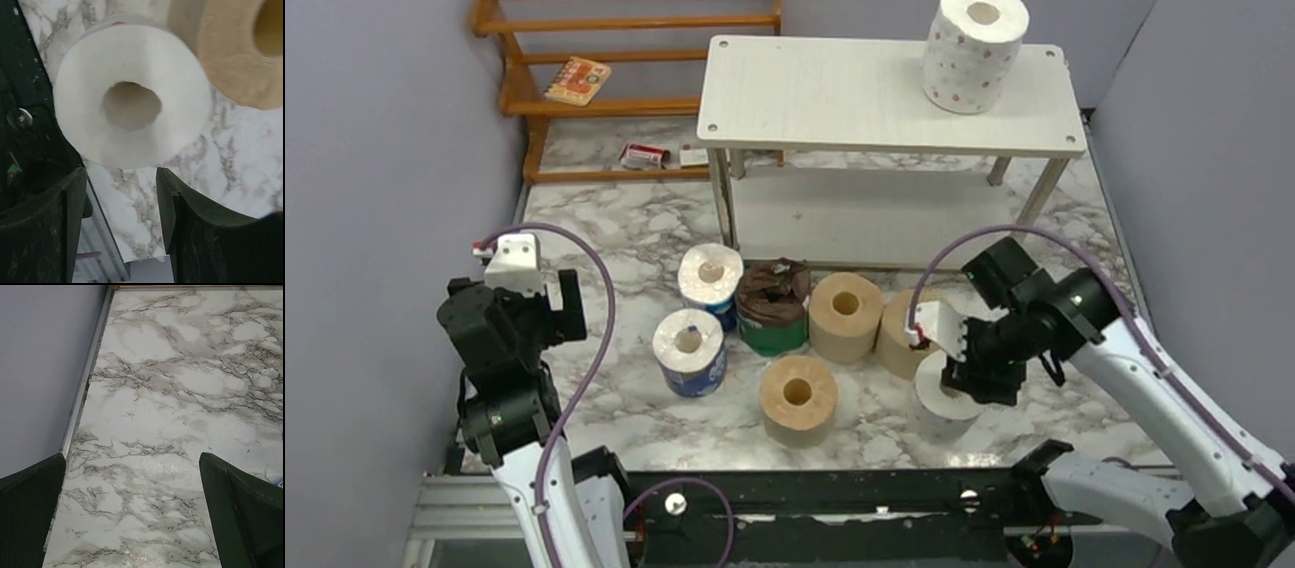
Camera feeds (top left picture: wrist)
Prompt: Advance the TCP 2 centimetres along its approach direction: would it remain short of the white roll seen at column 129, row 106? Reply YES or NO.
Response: YES

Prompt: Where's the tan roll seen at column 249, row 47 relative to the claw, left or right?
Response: right

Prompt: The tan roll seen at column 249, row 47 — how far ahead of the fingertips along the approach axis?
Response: 6.0 centimetres

